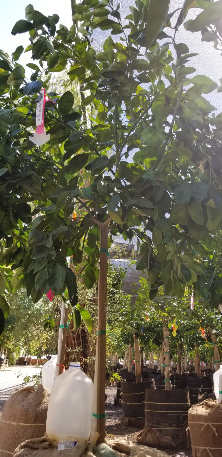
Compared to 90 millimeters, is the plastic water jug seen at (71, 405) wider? yes
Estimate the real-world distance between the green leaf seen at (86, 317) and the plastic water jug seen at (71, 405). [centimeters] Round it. 43
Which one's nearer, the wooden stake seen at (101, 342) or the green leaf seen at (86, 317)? wooden stake
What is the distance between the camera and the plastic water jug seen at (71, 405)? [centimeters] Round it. 141
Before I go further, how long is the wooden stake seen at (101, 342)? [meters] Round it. 0.71
